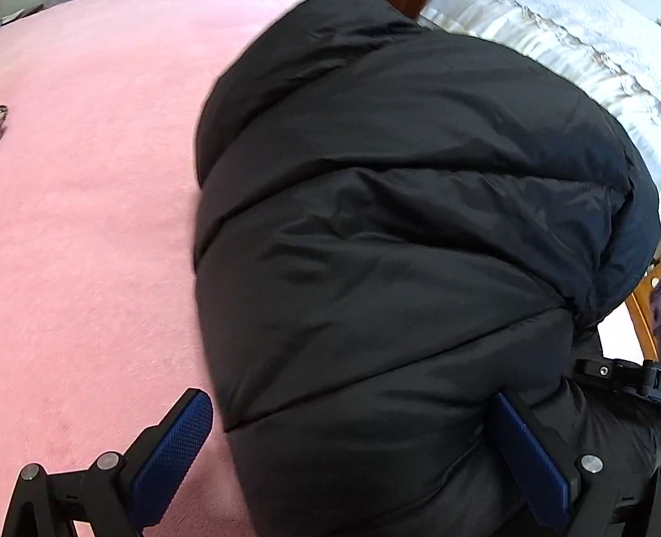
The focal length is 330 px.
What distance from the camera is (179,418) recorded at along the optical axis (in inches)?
3.18

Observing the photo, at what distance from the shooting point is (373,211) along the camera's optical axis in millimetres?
94

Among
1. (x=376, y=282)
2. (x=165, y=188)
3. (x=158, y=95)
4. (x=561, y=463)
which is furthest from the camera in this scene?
(x=158, y=95)

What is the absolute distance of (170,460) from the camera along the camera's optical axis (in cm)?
7.1

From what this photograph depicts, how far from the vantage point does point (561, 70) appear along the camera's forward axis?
2.229 ft

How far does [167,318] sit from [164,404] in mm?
40

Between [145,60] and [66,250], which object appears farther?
[145,60]

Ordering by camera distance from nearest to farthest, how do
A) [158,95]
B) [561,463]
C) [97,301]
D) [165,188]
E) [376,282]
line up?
[561,463]
[376,282]
[97,301]
[165,188]
[158,95]

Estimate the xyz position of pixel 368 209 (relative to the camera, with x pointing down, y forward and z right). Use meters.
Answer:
(-0.017, 0.094, 0.011)

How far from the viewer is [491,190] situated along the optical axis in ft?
0.302

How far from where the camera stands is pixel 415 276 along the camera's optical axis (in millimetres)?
89

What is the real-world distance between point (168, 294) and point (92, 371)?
5.3 cm

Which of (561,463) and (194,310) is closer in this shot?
(561,463)

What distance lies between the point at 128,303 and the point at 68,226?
2.82 inches

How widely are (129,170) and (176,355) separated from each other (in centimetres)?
12.9

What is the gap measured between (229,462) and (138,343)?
2.59 inches

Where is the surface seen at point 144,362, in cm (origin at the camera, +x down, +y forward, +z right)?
(3.9, 12.4, -8.3)

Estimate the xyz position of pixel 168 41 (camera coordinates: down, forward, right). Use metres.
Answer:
(-0.286, 0.297, -0.203)

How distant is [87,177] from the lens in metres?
0.167

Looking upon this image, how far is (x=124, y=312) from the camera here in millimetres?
132

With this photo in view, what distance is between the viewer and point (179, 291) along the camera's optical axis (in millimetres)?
147

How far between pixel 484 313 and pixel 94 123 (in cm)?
29.0

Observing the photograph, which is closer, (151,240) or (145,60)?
(151,240)
